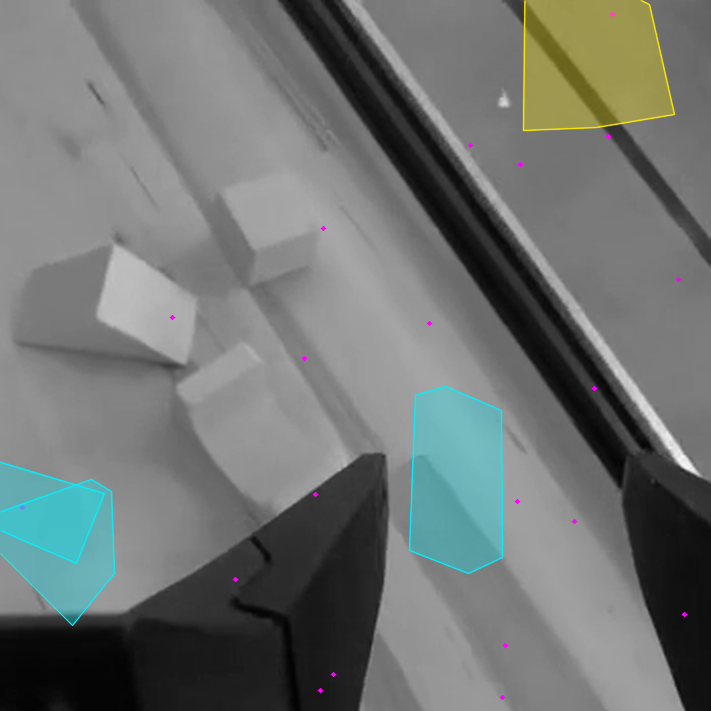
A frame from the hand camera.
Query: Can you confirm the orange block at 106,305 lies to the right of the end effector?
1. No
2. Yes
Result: 1
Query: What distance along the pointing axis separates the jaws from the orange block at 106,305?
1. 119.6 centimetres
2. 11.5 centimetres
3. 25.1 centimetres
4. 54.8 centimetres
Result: 2
